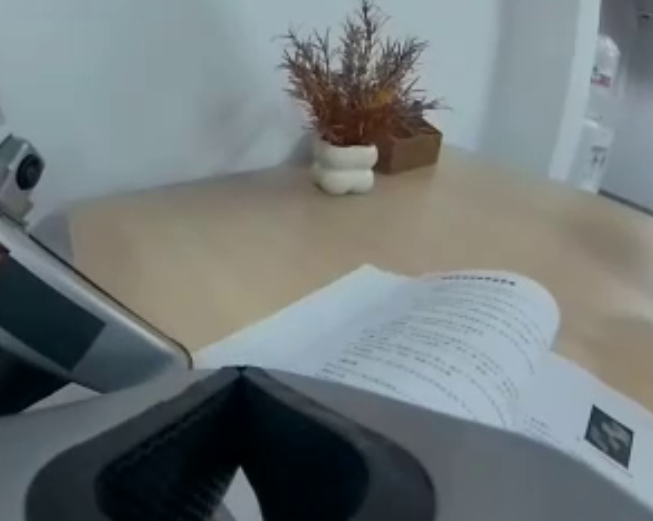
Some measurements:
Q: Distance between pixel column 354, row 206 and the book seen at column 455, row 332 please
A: Around 31.1 cm.
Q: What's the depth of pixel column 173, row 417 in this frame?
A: Around 7.7 cm.
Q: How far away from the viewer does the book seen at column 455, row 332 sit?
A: Around 22.3 cm.
